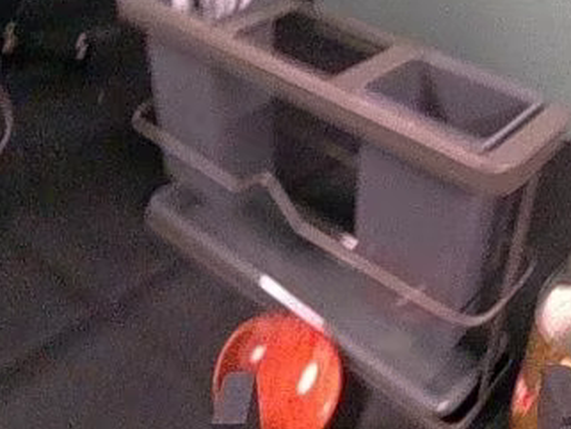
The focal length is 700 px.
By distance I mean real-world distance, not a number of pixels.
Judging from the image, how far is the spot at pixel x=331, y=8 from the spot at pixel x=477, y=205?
0.857 m.

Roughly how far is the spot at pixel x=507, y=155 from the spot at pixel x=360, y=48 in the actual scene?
0.101 m.

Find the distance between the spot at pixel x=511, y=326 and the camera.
0.403 m.

